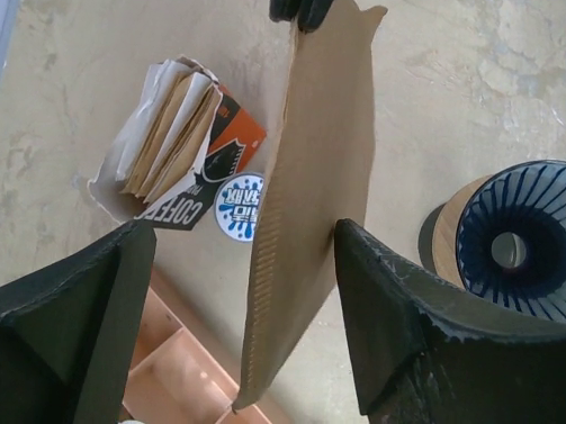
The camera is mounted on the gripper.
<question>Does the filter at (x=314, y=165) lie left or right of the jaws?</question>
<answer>Right</answer>
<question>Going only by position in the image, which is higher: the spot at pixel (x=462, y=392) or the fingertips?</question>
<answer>The fingertips</answer>
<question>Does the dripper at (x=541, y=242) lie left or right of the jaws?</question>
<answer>Right</answer>
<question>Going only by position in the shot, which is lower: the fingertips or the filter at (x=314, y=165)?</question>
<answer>The fingertips</answer>
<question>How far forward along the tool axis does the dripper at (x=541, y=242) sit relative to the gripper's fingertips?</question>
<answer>2.5 in</answer>
